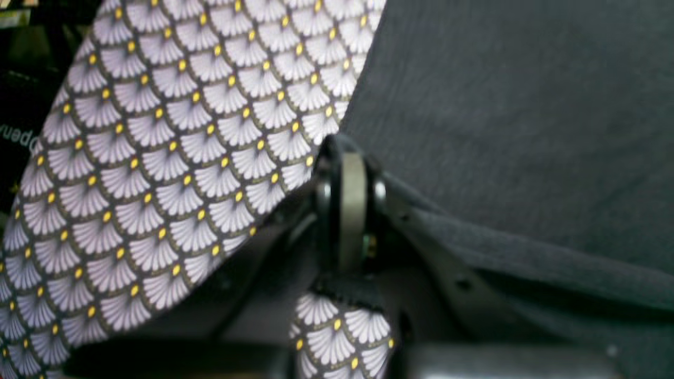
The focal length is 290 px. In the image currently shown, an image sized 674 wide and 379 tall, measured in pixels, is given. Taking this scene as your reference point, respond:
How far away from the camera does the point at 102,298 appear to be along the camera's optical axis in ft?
0.608

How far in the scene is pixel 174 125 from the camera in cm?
20.4

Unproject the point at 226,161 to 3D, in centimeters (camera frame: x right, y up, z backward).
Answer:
(-8.3, 2.2, -20.4)

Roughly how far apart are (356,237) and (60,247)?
21.5 cm

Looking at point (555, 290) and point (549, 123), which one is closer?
point (555, 290)

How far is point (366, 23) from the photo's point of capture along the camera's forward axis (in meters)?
0.223

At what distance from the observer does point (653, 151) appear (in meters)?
0.220

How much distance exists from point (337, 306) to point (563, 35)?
0.279m

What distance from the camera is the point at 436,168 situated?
0.210 metres

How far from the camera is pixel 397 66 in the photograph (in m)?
0.219

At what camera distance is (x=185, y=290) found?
188 millimetres

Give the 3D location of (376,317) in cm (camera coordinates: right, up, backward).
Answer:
(2.3, -8.5, -19.4)

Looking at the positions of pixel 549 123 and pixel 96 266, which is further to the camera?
pixel 549 123

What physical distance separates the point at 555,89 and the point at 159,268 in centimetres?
32.0

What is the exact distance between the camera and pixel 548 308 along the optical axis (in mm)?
187

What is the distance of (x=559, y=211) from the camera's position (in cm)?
20.9

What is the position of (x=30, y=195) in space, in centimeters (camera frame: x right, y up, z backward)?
(-21.3, -0.2, -19.2)

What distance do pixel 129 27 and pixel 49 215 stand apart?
14.6 centimetres

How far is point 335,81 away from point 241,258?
0.178m

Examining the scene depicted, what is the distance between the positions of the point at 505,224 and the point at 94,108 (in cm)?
30.6
